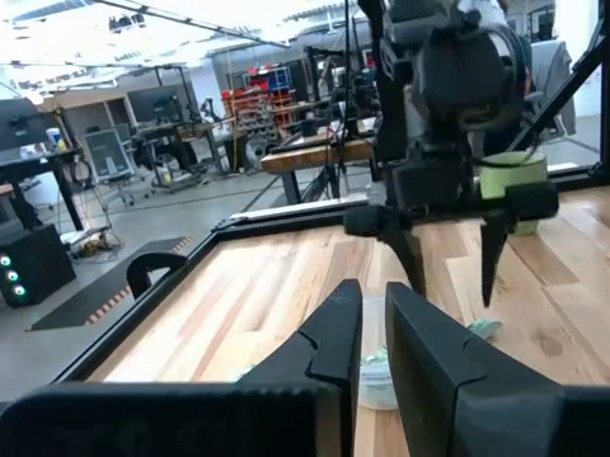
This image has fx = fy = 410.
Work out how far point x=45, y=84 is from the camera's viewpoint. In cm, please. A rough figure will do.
About 478 cm
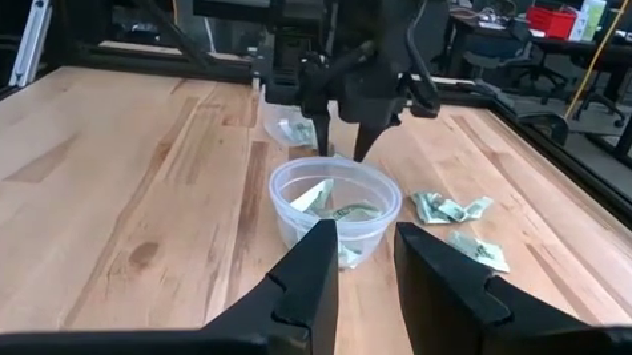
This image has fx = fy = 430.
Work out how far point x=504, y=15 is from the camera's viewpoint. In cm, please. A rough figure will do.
About 244 cm
